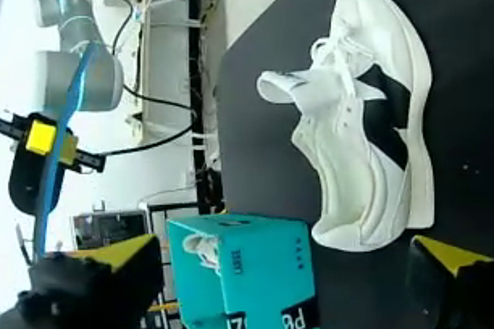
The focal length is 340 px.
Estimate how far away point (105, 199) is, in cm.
281.8
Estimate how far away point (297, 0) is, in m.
0.561
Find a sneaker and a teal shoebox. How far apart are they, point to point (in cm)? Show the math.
Sneaker: pixel (360, 97), depth ≈ 30.7 cm
Teal shoebox: pixel (242, 266), depth ≈ 46.4 cm
Gap across the image ≈ 26.7 cm
Depth gap = 46.4 - 30.7 = 15.7 cm
Total distance = sqrt(gap across the image^2 + depth gap^2) = sqrt(26.7^2 + 15.7^2) = 31.0 cm
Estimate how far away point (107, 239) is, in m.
2.433
